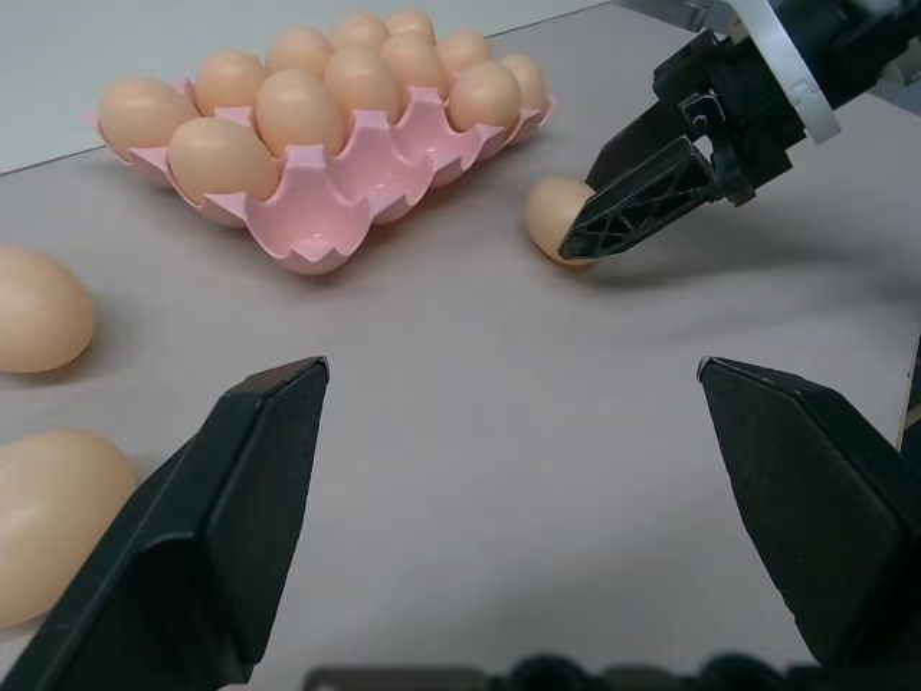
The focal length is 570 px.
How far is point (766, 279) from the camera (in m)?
0.300
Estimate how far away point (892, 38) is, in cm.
19.4
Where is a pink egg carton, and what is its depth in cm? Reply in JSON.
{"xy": [324, 208], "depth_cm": 24.9}
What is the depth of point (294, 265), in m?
0.228
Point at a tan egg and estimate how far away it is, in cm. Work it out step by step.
Pixel: (46, 305)
Edge pixels: (47, 255), (47, 370)
Apparent size = 370 − 255 = 115 px
Real size ≈ 3.9 cm
Distance from the camera = focal length × real size ÷ apparent size = 570 × 3.9 ÷ 115 = 19.3 cm
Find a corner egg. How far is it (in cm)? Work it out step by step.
Pixel: (295, 108)
Edge pixels: (256, 113), (338, 111)
Apparent size = √((338 − 256)² + (113 − 111)²) = 82 px
Real size ≈ 3.7 cm
Distance from the camera = focal length × real size ÷ apparent size = 570 × 3.7 ÷ 82 = 25.7 cm
